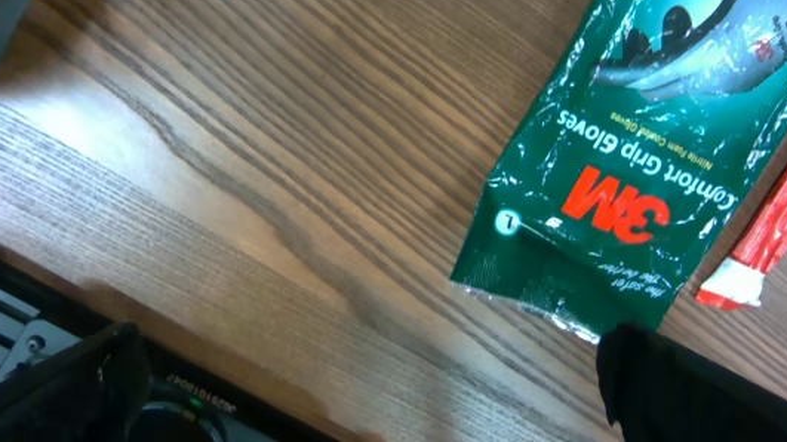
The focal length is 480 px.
Measured horizontally, which side edge of the photo is a longer distance from the green pack: left or right?
1. left
2. right
1
Assuming grippers parked at each side edge of the image and the closer one picks things up, will the right gripper pick up the green pack?
1. no
2. yes
2
